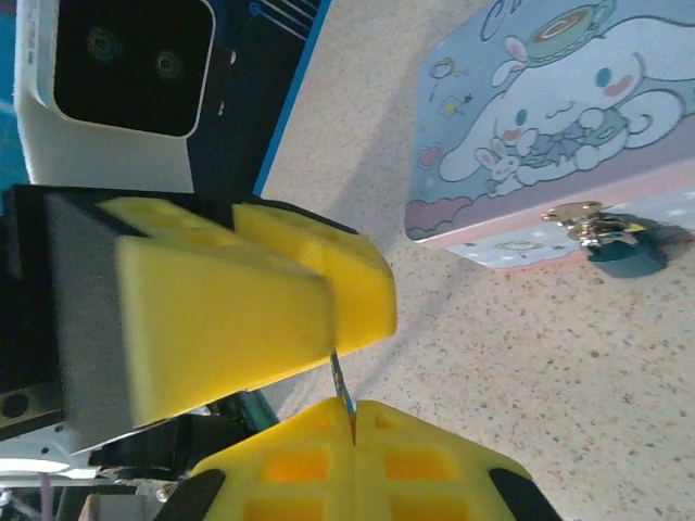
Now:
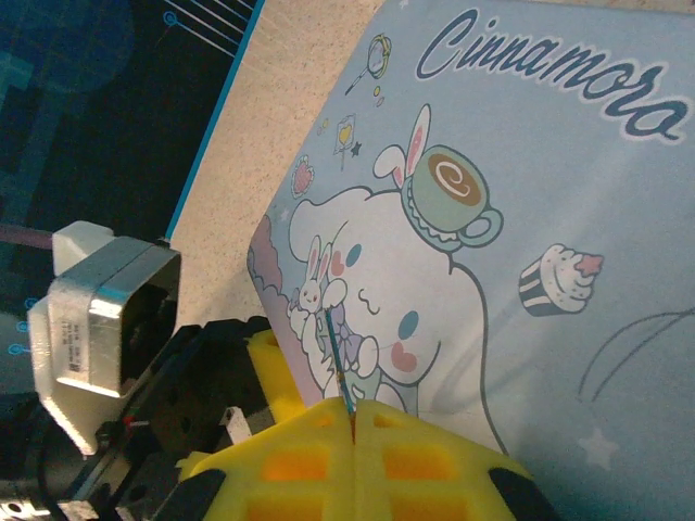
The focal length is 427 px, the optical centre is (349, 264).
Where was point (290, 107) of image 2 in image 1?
[383, 49]
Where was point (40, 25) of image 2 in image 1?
hidden
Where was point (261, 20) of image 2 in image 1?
[334, 1]
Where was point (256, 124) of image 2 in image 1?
[346, 75]
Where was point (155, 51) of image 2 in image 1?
[242, 37]
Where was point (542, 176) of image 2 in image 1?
out of view
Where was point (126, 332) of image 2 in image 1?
moved
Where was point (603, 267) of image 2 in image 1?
out of view
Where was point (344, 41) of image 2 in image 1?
out of view
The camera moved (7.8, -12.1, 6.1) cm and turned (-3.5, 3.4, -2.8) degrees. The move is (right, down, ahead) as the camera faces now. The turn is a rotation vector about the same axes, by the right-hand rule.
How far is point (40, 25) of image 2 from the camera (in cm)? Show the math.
Same point in image 1: hidden, so can't triangulate
Depth ≈ 52.3 cm
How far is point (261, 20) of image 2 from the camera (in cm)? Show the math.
Same point in image 1: (334, 1)
Lens distortion: small
Corrected for the turn = (334, 1) rotated by (3.5, -3.4, 2.8) degrees = (322, -38)
Disparity in x = 322 − 261 = 61 px
Pixels from centre = 322 − 349 = -27 px
Depth = (focal length × move right − pixels from centre × move ahead) / disparity = (427 × 7.8 − (-27) × 6.1) / 61 = (3330.6 − (-164.7)) / 61 = 3495.3 / 61 = 57.3 cm
